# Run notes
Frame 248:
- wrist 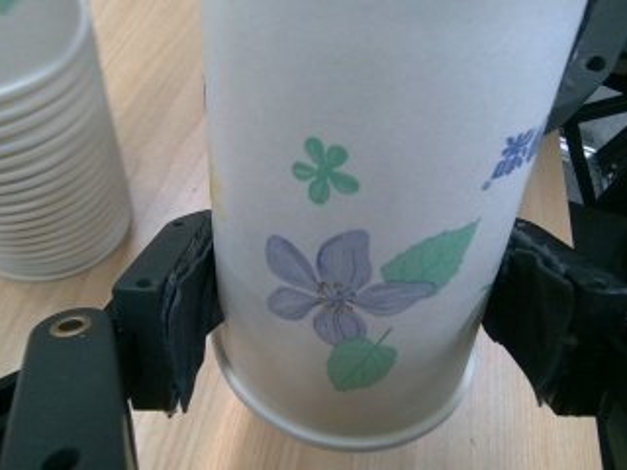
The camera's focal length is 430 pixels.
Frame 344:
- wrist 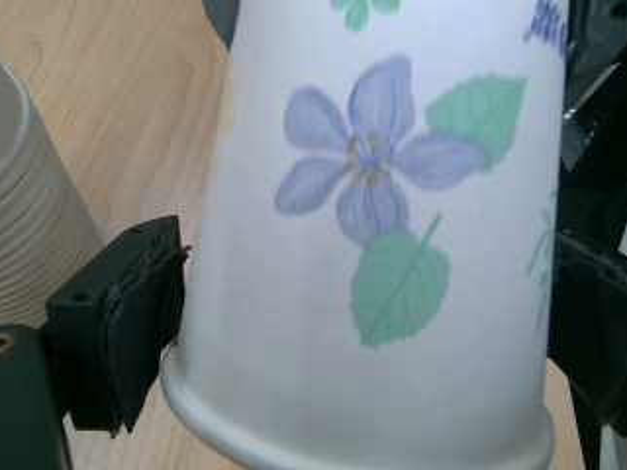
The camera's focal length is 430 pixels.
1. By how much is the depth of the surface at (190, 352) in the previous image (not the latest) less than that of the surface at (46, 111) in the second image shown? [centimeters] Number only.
17.6
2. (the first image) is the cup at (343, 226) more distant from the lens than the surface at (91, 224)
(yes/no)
No.
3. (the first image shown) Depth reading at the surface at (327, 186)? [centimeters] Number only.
6.0
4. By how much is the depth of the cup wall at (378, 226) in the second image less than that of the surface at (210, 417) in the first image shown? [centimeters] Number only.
11.9
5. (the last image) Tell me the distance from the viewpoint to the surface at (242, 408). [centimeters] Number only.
6.0
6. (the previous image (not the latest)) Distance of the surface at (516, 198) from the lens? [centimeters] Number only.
7.0
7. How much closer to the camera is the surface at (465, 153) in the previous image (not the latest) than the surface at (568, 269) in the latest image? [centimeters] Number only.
2.2
